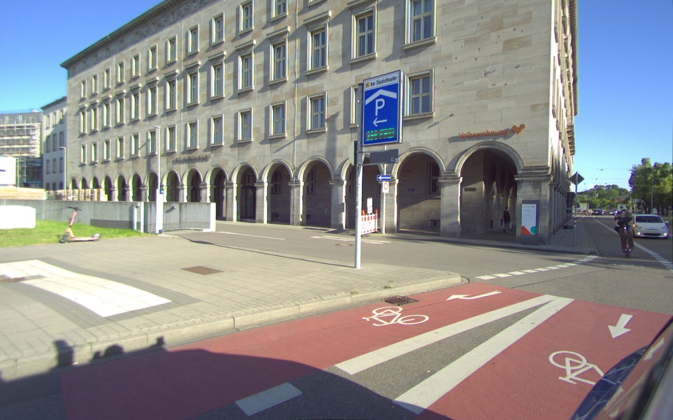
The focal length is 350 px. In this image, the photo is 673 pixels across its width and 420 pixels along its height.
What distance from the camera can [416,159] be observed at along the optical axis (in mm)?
22672

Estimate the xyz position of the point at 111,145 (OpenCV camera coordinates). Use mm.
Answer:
(-25853, -6867, 40865)

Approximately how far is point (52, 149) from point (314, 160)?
207 feet

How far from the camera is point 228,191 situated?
2842 centimetres

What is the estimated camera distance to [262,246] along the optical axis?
41.3 feet

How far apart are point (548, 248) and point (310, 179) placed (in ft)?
58.8

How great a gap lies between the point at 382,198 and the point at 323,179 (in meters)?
8.02

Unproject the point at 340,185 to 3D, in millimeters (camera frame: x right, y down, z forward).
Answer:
(540, -1253, 21775)

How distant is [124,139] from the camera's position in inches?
1535

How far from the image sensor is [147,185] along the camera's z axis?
120 feet

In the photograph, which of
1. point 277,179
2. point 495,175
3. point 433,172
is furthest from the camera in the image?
point 277,179

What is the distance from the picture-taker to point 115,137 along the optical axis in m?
40.3

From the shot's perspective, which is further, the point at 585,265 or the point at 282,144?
the point at 282,144

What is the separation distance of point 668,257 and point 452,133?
960cm

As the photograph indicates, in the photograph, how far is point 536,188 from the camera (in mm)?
15749

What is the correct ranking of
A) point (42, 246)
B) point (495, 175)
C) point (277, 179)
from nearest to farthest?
point (42, 246)
point (495, 175)
point (277, 179)

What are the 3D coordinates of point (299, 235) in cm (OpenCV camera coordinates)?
(-162, 143, 1752)

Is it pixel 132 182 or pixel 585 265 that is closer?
pixel 585 265

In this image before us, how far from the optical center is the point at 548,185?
15487mm

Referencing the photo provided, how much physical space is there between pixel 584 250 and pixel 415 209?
1013 cm

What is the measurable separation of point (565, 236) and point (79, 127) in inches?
2186

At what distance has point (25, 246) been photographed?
11.0 meters

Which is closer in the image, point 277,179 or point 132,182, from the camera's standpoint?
point 277,179
